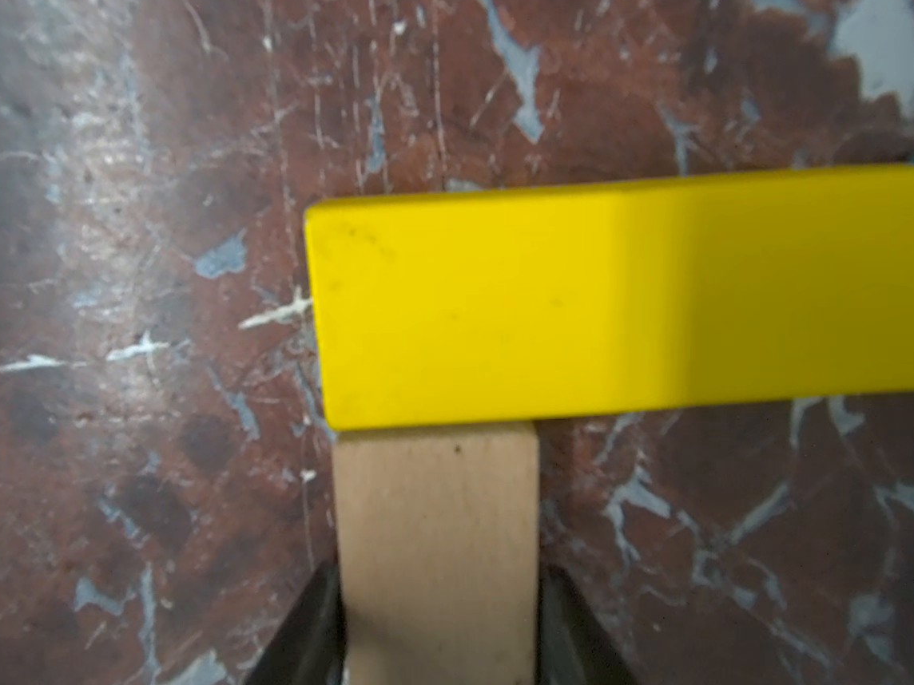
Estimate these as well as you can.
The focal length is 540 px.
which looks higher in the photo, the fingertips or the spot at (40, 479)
the spot at (40, 479)
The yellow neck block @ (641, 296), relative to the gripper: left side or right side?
right
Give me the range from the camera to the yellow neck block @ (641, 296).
74 mm
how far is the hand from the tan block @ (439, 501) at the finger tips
25 mm
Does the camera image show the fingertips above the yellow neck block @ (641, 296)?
no
